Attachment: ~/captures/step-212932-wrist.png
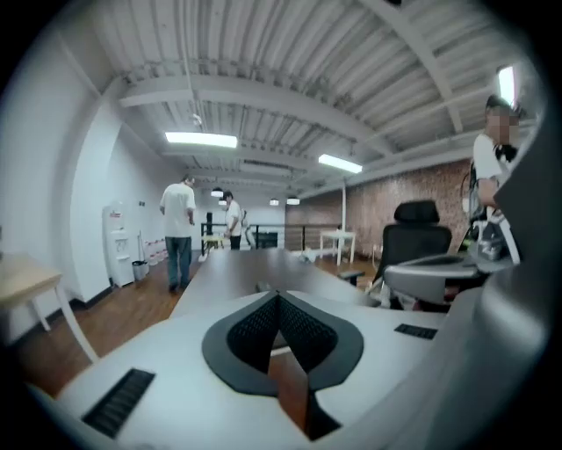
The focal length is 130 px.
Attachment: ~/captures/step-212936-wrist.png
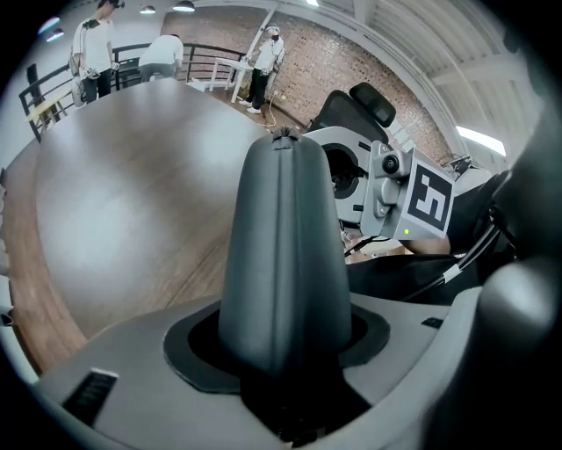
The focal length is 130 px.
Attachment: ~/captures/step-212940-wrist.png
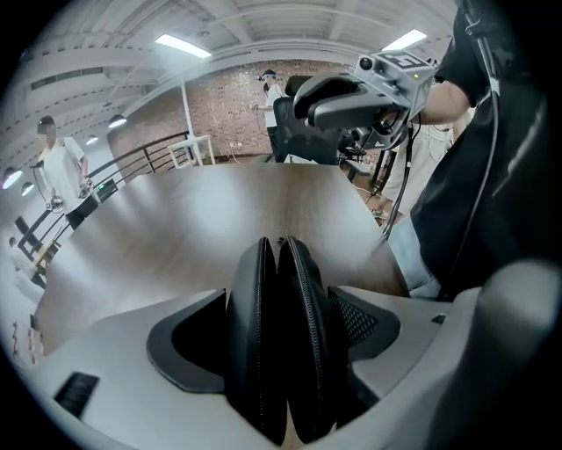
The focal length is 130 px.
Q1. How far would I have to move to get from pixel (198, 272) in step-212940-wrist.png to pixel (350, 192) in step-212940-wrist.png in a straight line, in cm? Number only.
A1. 38

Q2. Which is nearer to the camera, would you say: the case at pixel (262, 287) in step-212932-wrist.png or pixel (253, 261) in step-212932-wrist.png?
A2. case at pixel (262, 287) in step-212932-wrist.png

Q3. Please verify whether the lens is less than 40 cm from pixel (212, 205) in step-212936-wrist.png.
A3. Yes.

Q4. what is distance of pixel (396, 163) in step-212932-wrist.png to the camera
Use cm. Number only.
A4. 264

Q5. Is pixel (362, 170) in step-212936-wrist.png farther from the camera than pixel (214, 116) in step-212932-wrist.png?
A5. No.

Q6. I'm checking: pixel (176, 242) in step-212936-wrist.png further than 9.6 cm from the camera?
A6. Yes.

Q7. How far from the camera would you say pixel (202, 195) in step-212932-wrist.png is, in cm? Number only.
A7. 524

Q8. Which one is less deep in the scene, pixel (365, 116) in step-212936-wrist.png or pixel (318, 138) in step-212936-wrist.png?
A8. pixel (318, 138) in step-212936-wrist.png

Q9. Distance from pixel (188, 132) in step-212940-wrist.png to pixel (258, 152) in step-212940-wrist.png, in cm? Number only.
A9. 216

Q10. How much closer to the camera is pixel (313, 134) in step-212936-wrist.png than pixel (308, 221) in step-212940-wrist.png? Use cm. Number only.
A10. 12

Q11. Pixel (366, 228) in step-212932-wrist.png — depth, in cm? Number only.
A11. 357

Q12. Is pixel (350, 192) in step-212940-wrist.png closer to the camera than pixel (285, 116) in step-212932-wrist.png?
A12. Yes.

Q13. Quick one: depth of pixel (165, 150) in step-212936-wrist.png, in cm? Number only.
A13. 26

